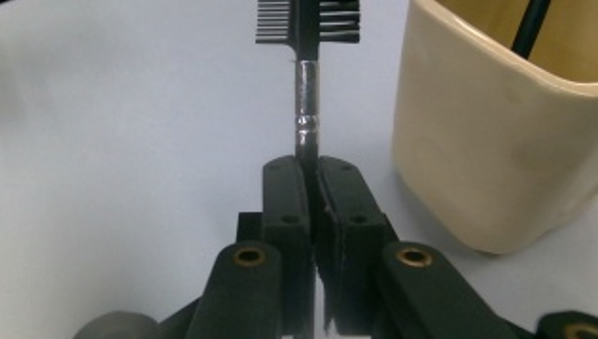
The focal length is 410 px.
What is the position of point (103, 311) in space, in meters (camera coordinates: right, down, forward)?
(-0.101, 0.073, 0.205)

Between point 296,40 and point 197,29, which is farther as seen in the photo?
point 197,29

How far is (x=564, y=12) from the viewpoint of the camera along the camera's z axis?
0.186 metres

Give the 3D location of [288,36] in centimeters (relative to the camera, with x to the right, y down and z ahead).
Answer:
(-0.2, -2.7, 8.5)

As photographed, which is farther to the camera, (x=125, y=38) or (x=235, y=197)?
(x=125, y=38)

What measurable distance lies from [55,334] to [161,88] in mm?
180

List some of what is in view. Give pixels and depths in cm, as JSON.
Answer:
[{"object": "cup", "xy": [523, 129], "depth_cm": 13.4}]

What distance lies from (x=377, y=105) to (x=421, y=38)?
11.6cm

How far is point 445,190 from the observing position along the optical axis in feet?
0.628

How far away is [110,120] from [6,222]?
9.5 centimetres

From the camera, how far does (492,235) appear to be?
185mm

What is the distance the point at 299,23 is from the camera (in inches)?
3.25

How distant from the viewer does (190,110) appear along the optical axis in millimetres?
286

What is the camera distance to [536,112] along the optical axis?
12.8cm

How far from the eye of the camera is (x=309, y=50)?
8.4cm

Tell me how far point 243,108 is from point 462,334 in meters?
0.245

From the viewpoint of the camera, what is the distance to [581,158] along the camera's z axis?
139mm

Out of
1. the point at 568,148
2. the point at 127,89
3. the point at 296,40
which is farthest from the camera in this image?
the point at 127,89
